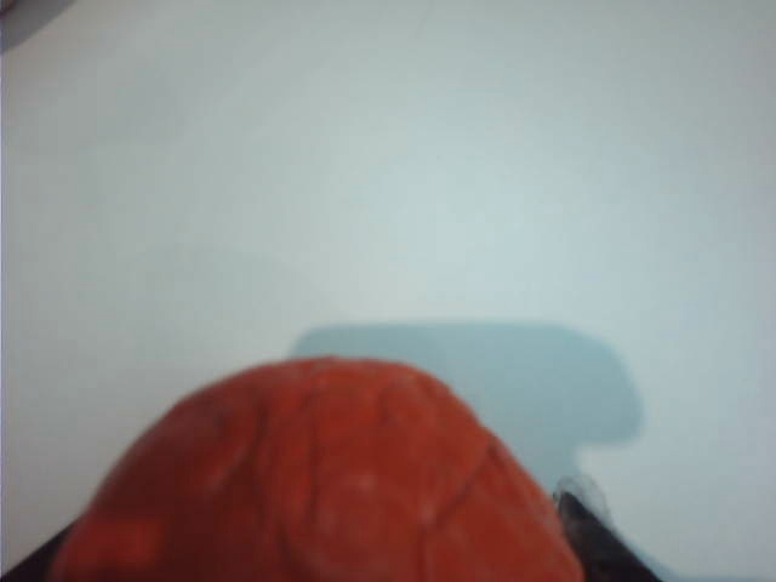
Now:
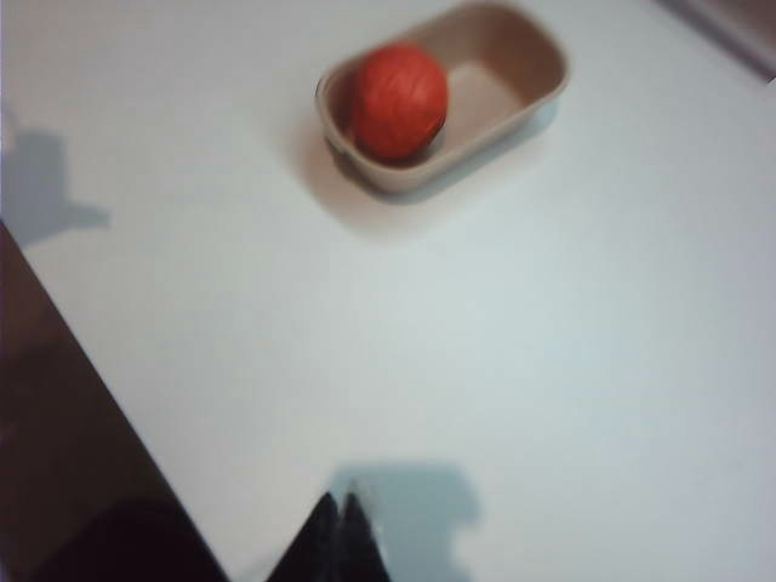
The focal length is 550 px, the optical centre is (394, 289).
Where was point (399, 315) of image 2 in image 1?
out of view
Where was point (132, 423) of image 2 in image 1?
out of view
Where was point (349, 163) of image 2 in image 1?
out of view
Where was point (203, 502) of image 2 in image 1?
out of view
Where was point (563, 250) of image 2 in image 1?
[372, 62]
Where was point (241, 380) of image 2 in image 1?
out of view
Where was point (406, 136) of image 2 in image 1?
out of view
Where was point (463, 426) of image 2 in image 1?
out of view
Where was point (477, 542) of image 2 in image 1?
out of view
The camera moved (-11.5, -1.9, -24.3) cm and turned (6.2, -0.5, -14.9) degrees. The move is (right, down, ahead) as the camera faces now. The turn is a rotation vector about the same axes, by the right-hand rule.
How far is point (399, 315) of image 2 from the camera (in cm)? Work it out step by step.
In image 1: out of view, so can't triangulate
Depth ≈ 38.3 cm
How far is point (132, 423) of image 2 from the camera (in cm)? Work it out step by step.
In image 1: out of view, so can't triangulate
Depth ≈ 34.7 cm
